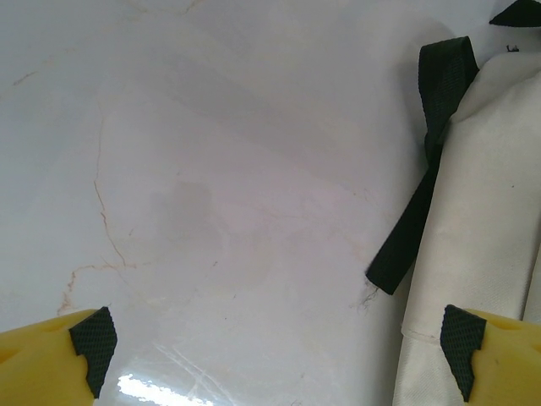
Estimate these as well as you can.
1. Going by the picture, should the black strap @ (418, 203) be shifted left or right to make it less off-centre?
left
2. If this picture were projected onto a translucent screen, which side would the black strap @ (418, 203) be on for someone watching from behind it: right or left?
left
3. If the image were cropped to keep only x >= width / 2, would the part of the bag @ (499, 186) be cut out?
no
